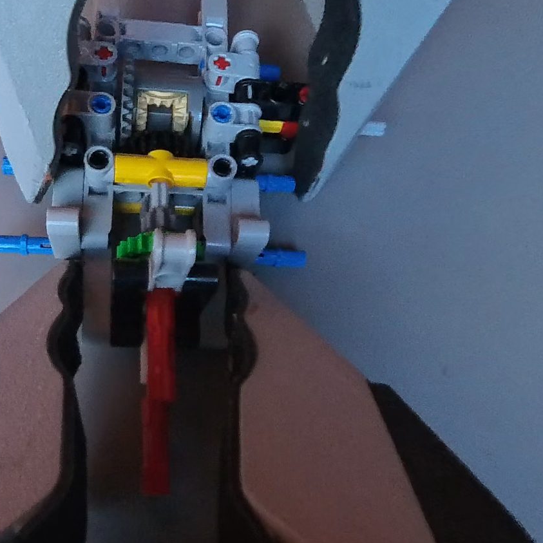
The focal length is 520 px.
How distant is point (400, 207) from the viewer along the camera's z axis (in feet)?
0.58

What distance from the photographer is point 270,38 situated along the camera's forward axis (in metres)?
0.19

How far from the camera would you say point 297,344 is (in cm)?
10.4

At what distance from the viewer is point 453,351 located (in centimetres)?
16.6

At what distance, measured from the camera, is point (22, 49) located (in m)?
0.10

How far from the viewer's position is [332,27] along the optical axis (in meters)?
0.13

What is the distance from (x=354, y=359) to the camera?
15.7cm

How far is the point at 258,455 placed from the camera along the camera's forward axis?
78 millimetres

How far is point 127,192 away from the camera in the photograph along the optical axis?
14.2 centimetres
